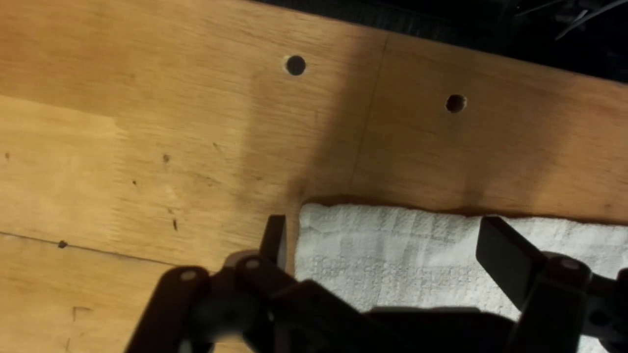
depth of the point at 253,244	7.8 inches
lens-to-point at 87,231 distance	7.8 inches
d(the point at 34,181, the point at 531,260)	9.3 inches
the point at 459,137 distance from lens	7.2 inches
the point at 531,260-the point at 93,37 closer to camera	the point at 531,260
the point at 34,181 observed depth	7.6 inches
depth at the point at 42,223	7.8 inches
